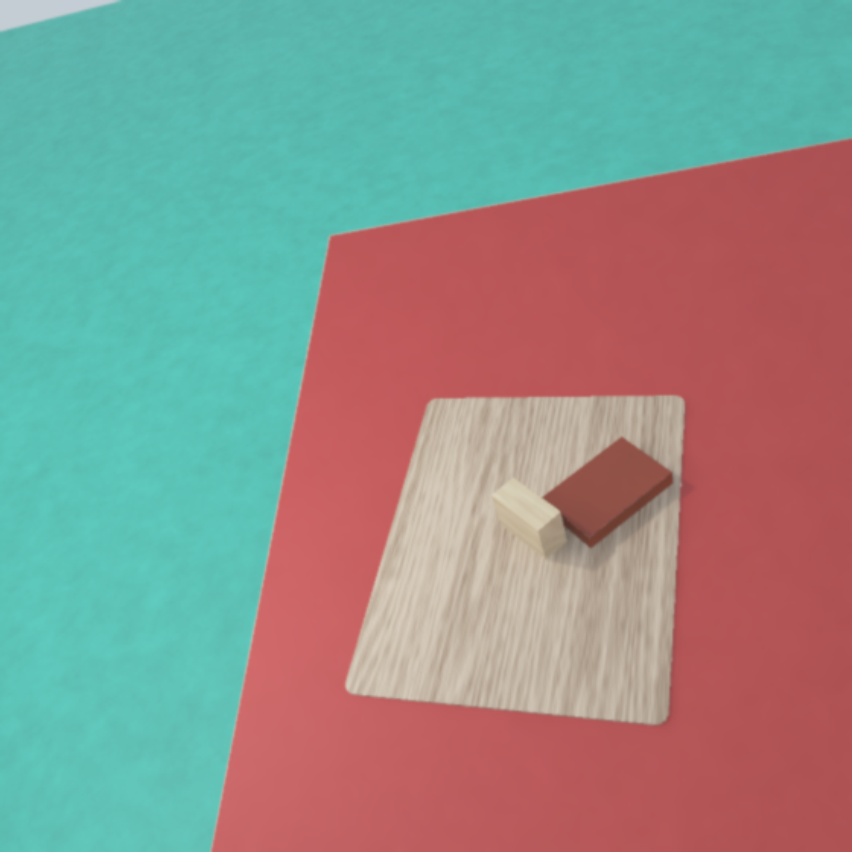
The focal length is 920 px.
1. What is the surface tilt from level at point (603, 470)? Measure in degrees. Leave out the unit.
0
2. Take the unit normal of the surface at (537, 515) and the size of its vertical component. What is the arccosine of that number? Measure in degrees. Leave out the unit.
0
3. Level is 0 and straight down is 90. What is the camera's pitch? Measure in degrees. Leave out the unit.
45
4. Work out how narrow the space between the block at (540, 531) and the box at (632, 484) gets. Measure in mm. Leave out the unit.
9
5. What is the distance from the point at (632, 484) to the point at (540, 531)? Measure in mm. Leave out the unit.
108
